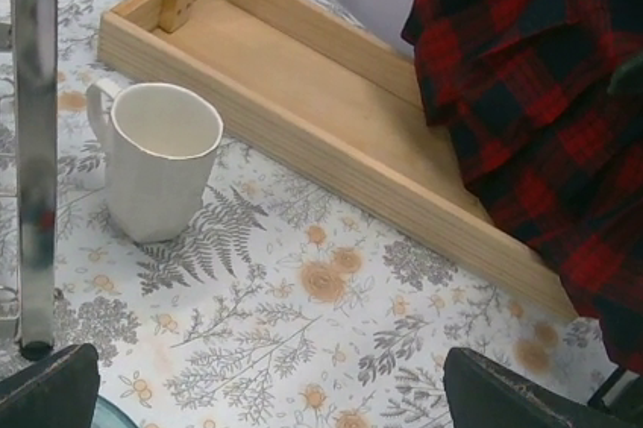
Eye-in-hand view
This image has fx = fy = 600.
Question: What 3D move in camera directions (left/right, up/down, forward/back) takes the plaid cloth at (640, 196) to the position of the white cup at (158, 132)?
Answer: 15.7 inches to the left; 1.8 inches up; 1.0 inches back

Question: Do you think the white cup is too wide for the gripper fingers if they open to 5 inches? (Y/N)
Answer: N

